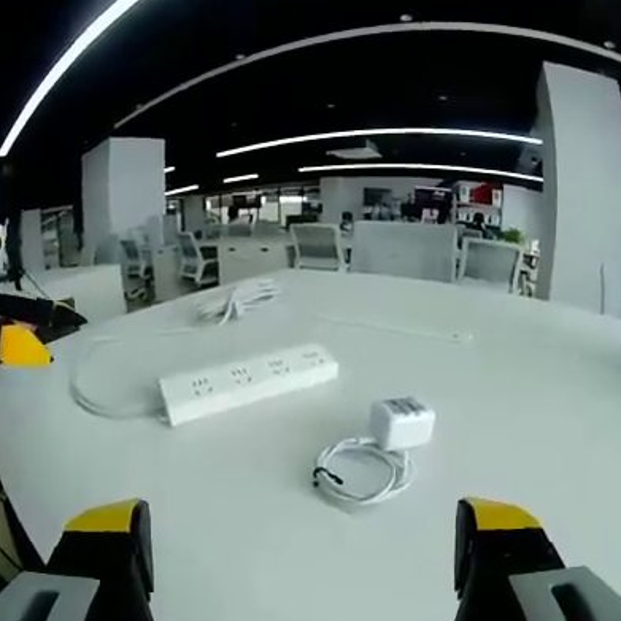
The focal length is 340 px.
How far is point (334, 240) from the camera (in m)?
2.597
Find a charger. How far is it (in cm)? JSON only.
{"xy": [402, 421], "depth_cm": 25.8}
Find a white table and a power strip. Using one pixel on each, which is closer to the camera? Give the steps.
White table: pixel (559, 459), depth ≈ 23.7 cm
Power strip: pixel (248, 381), depth ≈ 35.3 cm
Depths: 23.7 < 35.3
Answer: white table
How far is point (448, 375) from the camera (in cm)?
40.7
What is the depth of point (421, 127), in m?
3.777
